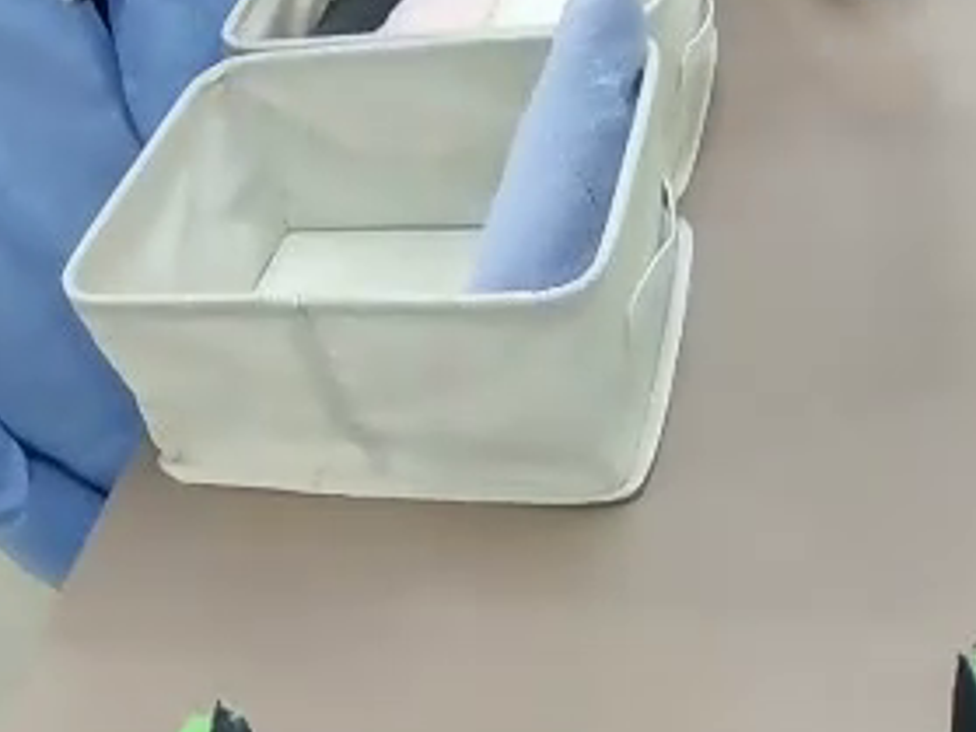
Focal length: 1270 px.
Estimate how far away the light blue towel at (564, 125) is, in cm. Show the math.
True size: about 5.4 cm
Edge pixels: (526, 113), (626, 146)
Size in pixels = sqrt((626 - 526)^2 + (146 - 113)^2) = 105 px
Depth = focal length * true size / size in pixels = 1270 * 5.4 / 105 = 65.3 cm
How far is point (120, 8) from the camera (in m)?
0.74
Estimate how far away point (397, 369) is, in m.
0.59
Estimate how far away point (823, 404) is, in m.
0.64
